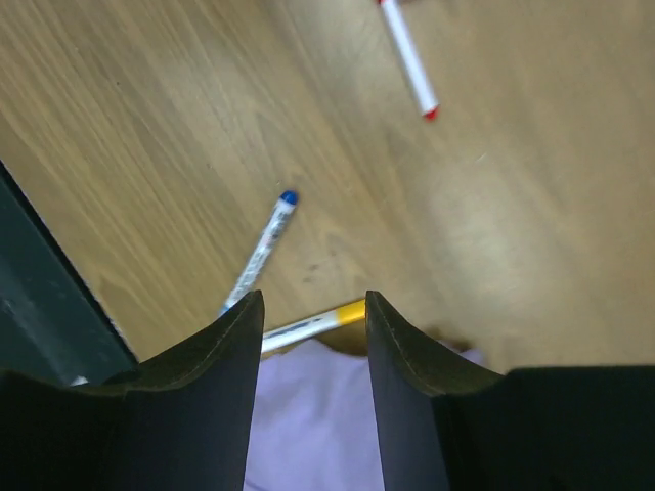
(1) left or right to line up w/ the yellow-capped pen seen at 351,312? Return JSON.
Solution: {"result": "right"}
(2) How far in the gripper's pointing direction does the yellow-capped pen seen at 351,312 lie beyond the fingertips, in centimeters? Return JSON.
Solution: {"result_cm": 6.2}
